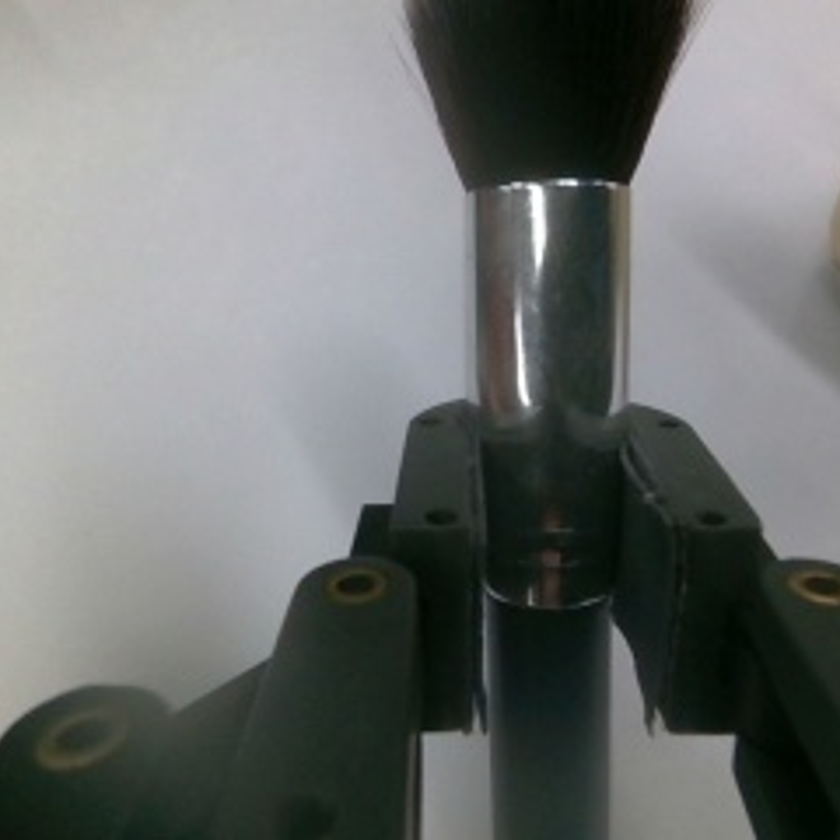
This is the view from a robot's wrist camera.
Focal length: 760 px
<question>If the shiny metal ferrule at pixel [551, 225] marks the destination, how far should the makeup brush at pixel [544, 68] travel left/right, up/down and forward/back as the camera sees it? In m, please.</question>
<answer>Right: 0.001 metres; down: 0.013 metres; forward: 0.004 metres</answer>
<question>Is the shiny metal ferrule less wide than 0.035 metres? Yes or no?</question>
<answer>Yes</answer>
